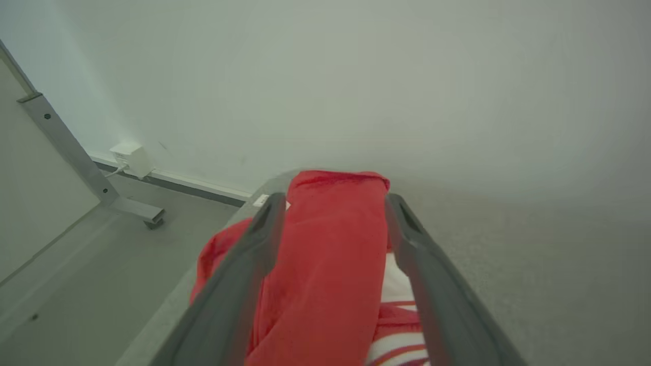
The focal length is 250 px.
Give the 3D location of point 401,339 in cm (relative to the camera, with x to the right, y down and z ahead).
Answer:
(4.5, 9.0, 14.8)

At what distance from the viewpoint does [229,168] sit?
61.7 centimetres

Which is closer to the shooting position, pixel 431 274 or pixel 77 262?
pixel 431 274

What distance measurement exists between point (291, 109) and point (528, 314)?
43.6 cm

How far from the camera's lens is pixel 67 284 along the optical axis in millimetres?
538

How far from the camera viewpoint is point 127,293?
52.9cm

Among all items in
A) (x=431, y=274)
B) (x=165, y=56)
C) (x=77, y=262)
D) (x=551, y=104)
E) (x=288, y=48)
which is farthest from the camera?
(x=77, y=262)

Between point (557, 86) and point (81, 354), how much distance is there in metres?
0.902

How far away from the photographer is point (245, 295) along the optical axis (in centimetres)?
6.7

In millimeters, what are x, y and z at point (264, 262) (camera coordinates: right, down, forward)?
(-21, 23, 81)

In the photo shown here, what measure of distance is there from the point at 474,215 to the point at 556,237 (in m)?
0.082

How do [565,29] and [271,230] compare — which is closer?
[271,230]

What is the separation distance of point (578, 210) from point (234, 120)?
25.80 inches

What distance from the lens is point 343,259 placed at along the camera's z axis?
0.571ft

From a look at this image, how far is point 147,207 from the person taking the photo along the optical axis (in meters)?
0.649

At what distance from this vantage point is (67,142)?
535 mm

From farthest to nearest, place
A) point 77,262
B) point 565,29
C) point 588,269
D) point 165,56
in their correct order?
point 77,262, point 165,56, point 565,29, point 588,269

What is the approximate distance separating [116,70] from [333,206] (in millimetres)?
675

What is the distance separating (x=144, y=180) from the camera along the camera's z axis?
31.39 inches

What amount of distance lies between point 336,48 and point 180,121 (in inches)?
16.65

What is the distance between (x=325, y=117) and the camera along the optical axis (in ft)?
1.463

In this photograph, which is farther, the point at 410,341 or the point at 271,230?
the point at 410,341

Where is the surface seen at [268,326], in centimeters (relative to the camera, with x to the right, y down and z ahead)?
(-3.4, 7.7, 14.0)
